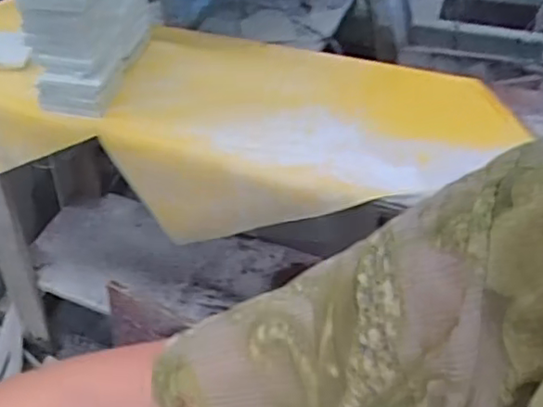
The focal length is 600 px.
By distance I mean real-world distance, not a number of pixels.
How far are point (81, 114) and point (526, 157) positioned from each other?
29.55 inches

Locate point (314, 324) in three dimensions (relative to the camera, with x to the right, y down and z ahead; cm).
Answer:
(1.5, 4.6, 24.2)

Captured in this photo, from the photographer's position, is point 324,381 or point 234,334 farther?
point 234,334

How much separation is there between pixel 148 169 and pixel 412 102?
1.350ft

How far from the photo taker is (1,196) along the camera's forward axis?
110.4 centimetres

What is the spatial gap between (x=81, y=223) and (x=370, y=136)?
74.8 centimetres

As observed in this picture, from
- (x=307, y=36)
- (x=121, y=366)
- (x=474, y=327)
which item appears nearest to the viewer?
(x=474, y=327)

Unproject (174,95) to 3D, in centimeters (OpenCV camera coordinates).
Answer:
(-14.7, -16.1, 88.8)

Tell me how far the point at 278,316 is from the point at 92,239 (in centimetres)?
114.4

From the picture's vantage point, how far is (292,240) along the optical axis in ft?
4.406

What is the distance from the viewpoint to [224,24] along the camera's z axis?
1.218 m

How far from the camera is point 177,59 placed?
37.43 inches

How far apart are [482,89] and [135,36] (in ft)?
1.746

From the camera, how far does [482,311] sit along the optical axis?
199 millimetres

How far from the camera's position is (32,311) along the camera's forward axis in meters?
1.324

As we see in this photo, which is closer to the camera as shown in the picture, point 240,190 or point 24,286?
point 240,190

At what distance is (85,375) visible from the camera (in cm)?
30.5

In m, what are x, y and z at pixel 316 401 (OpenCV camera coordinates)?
(0.015, 0.074, 0.238)

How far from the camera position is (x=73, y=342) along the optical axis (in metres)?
1.484

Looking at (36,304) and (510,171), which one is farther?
(36,304)

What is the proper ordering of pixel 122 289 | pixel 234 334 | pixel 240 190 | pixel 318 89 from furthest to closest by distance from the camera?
pixel 122 289 > pixel 318 89 > pixel 240 190 > pixel 234 334

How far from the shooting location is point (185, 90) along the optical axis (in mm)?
892

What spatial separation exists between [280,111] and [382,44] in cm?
79.9
